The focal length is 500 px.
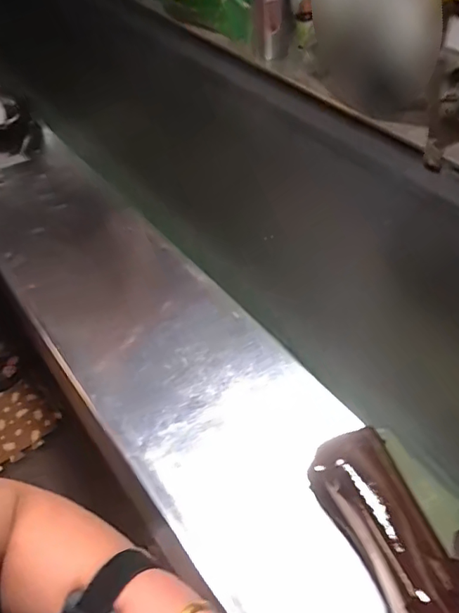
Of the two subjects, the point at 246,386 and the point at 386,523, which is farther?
the point at 246,386

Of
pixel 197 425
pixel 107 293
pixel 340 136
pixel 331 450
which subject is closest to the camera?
pixel 331 450

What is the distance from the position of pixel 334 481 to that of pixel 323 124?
93.7cm

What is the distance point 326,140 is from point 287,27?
272 millimetres

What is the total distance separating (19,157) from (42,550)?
0.860 metres

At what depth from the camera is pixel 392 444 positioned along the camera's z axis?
48.5 centimetres

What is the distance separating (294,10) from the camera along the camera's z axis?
3.727 feet

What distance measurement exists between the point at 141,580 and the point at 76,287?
1.691 feet

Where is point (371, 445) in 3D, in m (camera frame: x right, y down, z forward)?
(0.130, 0.127, 0.462)

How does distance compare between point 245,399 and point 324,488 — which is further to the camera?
point 245,399

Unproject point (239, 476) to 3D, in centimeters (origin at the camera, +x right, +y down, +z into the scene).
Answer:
(1.1, 18.3, 54.4)

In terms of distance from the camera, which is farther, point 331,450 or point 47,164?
point 47,164

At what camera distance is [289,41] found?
3.910ft

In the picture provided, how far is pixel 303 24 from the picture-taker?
1161mm

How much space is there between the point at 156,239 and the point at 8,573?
543 mm

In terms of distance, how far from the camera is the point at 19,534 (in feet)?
1.056

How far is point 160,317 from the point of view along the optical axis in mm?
686

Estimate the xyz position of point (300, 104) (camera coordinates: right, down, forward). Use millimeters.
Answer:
(164, -465, 1160)

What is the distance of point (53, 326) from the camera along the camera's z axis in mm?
687

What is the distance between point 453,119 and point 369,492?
0.752m

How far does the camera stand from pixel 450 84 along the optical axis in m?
0.789

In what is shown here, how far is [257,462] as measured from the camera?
55.1 centimetres

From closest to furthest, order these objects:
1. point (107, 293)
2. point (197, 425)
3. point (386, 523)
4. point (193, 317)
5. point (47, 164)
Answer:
point (386, 523) → point (197, 425) → point (193, 317) → point (107, 293) → point (47, 164)
